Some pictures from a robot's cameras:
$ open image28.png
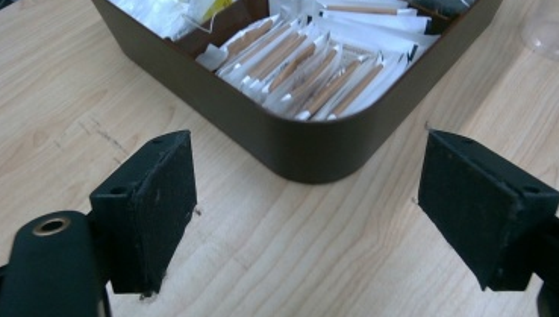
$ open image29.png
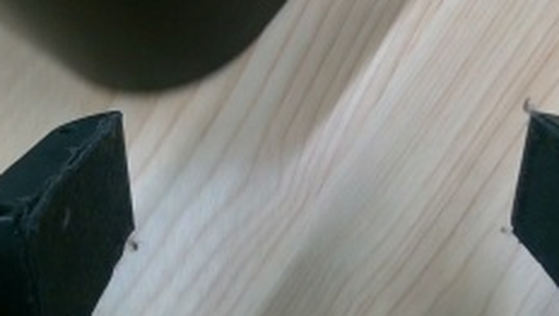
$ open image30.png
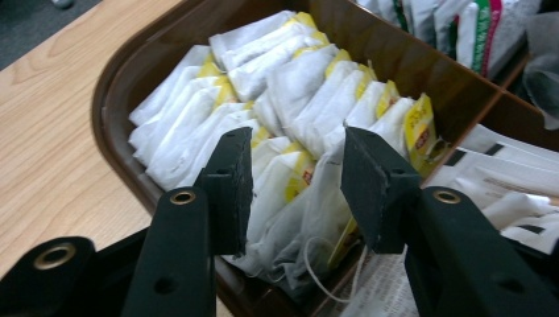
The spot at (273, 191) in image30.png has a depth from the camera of 12.5 centimetres.
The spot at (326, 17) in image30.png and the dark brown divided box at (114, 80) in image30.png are 11.1 centimetres apart.
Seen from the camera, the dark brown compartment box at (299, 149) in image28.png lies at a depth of 17.1 centimetres.
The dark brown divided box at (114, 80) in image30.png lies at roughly 12.0 centimetres from the camera.
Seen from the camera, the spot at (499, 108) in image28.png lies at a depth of 22.1 centimetres.
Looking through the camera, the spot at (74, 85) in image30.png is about 19.6 centimetres away.
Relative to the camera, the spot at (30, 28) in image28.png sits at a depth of 31.6 centimetres.
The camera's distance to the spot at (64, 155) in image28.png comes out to 23.2 centimetres.
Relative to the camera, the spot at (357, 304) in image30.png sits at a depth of 10.0 centimetres.
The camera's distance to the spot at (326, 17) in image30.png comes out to 15.5 centimetres.
